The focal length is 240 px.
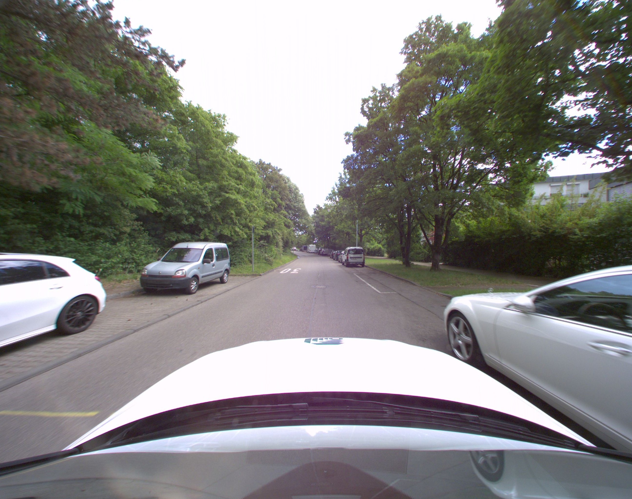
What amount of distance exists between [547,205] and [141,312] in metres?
16.4

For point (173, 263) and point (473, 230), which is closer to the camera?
point (173, 263)

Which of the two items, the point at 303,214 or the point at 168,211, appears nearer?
the point at 168,211

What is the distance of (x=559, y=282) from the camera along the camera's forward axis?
2.05 m

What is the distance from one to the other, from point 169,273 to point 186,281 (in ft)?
1.85

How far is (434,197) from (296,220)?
45.4 m

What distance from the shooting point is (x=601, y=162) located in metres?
5.38

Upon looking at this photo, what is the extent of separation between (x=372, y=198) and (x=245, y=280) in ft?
36.7

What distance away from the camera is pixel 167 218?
1279 centimetres

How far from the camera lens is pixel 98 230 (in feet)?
28.9

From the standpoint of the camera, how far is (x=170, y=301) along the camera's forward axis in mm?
6950

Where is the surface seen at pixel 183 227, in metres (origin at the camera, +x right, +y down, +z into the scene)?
(-8.32, -1.24, 14.41)

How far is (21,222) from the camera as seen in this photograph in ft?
24.0

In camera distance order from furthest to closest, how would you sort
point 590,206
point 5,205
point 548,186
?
point 548,186, point 590,206, point 5,205

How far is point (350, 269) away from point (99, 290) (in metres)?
15.7

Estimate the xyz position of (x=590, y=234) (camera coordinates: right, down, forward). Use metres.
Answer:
(10.60, -0.53, 9.27)

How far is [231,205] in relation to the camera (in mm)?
15327

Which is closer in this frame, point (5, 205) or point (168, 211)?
point (5, 205)

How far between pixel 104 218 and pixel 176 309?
6789mm

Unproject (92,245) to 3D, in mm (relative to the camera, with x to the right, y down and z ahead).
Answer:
(-8938, -102, 9267)

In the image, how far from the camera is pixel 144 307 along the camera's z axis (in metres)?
6.10

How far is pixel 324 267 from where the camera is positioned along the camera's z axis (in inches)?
840

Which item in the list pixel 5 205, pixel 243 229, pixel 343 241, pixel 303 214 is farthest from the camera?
pixel 303 214
